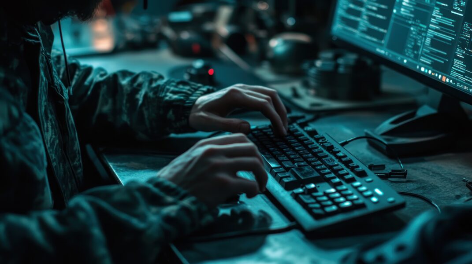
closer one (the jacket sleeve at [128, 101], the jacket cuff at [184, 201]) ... The jacket cuff.
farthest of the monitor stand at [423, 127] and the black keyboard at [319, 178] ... The monitor stand.
